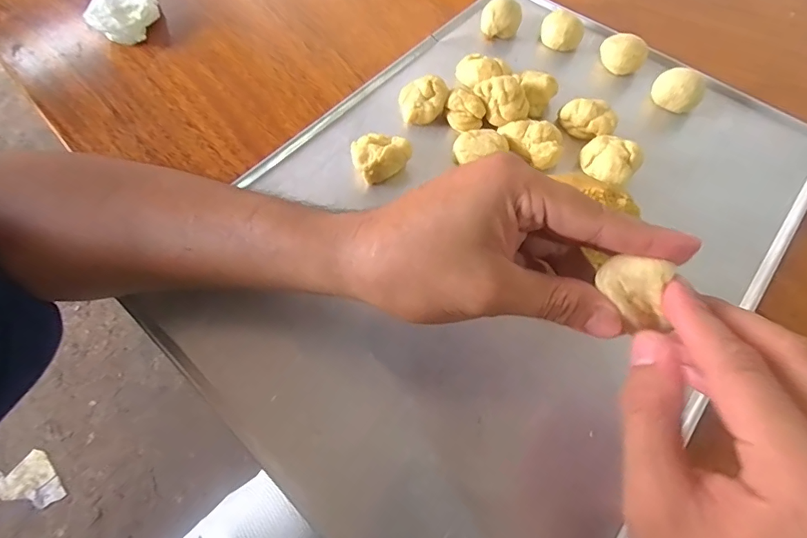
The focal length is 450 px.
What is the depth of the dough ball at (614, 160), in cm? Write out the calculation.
Edges: (581, 149), (638, 168)
Actual size ≈ 4.5 cm
Size in pixels = √((638 − 581)² + (168 − 149)²) = 60 px
Distance from the camera = focal length × actual size / size in pixels = 450 × 4.5 / 60 = 33.8 cm
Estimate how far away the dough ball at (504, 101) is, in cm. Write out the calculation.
Edges: (493, 76), (511, 121)
Actual size ≈ 3.9 cm
Size in pixels = √((511 − 493)² + (121 − 76)²) = 48 px
Distance from the camera = focal length × actual size / size in pixels = 450 × 3.9 / 48 = 36.6 cm
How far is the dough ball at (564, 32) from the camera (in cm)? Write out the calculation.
Edges: (540, 30), (584, 30)
Actual size ≈ 4.0 cm
Size in pixels = 584 − 540 = 44 px
Distance from the camera = focal length × actual size / size in pixels = 450 × 4.0 / 44 = 40.9 cm
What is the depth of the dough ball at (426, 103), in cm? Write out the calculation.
Edges: (398, 98), (447, 98)
Actual size ≈ 4.0 cm
Size in pixels = 447 − 398 = 49 px
Distance from the camera = focal length × actual size / size in pixels = 450 × 4.0 / 49 = 36.7 cm
